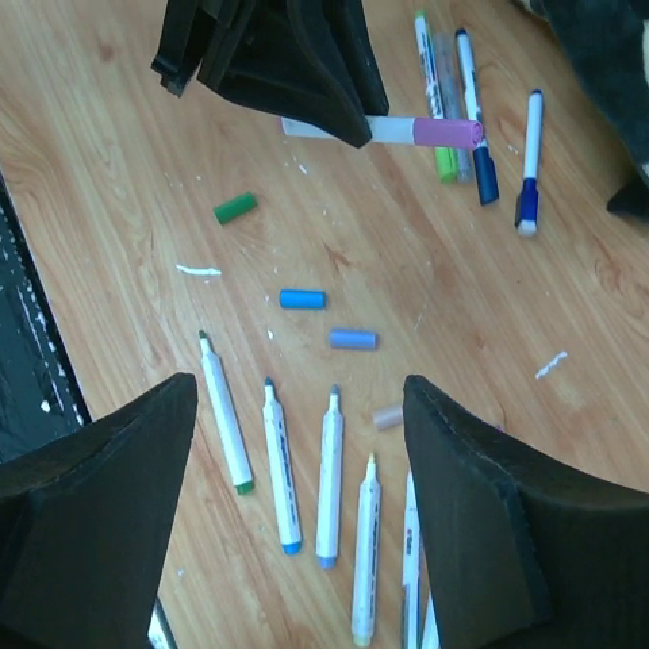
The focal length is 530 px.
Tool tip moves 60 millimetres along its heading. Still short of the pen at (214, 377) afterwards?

yes

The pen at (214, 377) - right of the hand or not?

no

